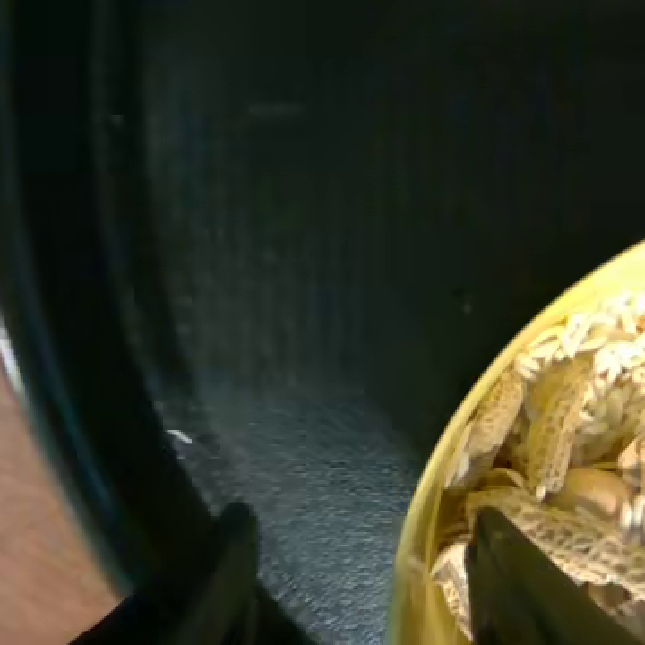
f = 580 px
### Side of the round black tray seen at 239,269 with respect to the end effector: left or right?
Left.

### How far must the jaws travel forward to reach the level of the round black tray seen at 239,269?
4.6 cm.

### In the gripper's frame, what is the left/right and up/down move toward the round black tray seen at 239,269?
2.6 cm to the left and 2.9 cm up.

